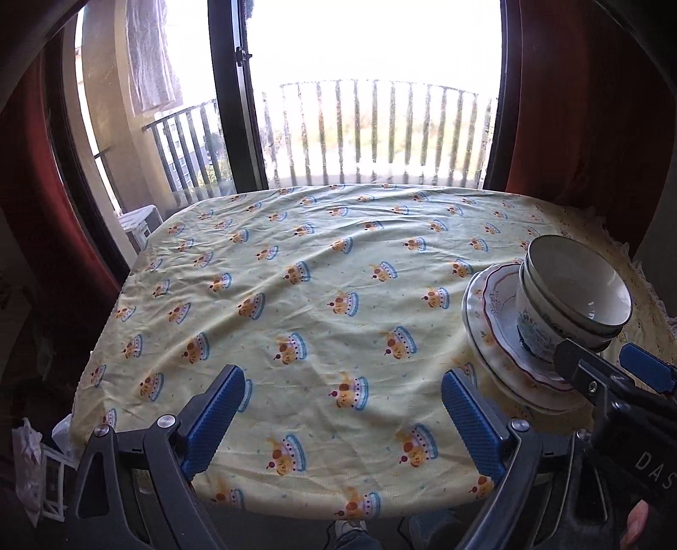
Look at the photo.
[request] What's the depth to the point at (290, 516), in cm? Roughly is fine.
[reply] 16 centimetres from the camera.
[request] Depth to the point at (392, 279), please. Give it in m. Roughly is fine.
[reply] It's 0.34 metres away.
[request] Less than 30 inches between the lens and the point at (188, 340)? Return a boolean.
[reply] true
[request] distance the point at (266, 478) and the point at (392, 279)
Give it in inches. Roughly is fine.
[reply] Somewhere around 11 inches.
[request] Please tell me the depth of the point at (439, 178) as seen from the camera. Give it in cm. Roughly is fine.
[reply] Somewhere near 205 centimetres.
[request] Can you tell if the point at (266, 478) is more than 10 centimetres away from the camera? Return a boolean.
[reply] true
